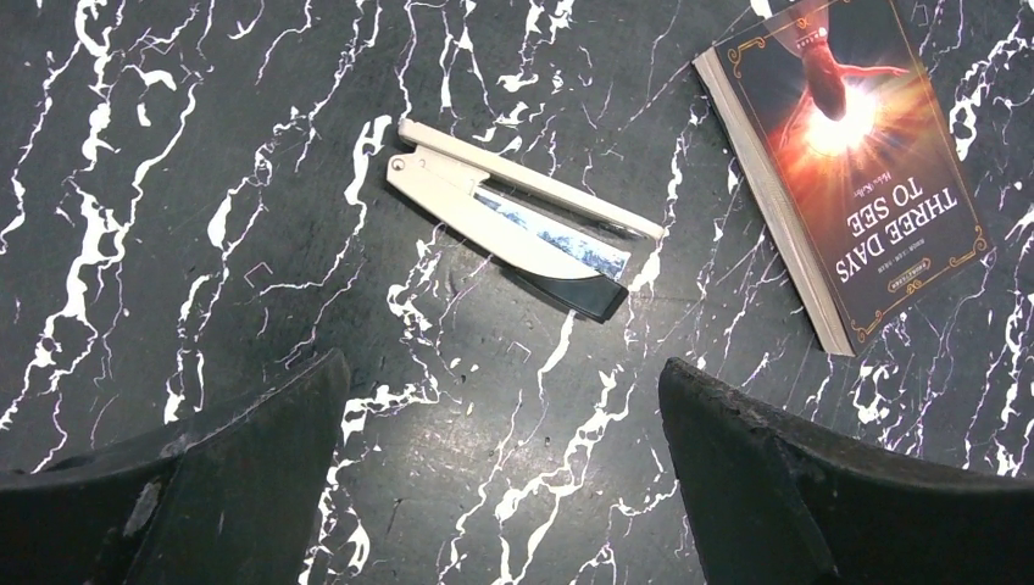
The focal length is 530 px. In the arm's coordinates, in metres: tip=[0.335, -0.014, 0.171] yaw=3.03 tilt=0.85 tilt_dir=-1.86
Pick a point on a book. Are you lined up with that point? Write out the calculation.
Book: pixel (816, 78)
Where the gripper would land if lowered straight down: (448, 317)
Offset right in the picture ≈ 0.225 m
Offset up in the picture ≈ 0.145 m
Picture right, in the arm's axes = (cos(yaw), sin(yaw)) = (cos(3.03), sin(3.03)) = (-0.994, 0.111)
Picture up, in the arm's axes = (-sin(yaw), cos(yaw)) = (-0.111, -0.994)
Move = offset right × picture right + offset up × picture up = 0.225 × (-0.994, 0.111) + 0.145 × (-0.111, -0.994) = (-0.240, -0.119) m
New position = tip + move = (0.335, -0.014) + (-0.240, -0.119) = (0.095, -0.133) m
Length of the move = √((-0.240)² + (-0.119)²) = 0.268 m
Lined up (within 0.02 m)? 0.268 ≥ 0.02, so no
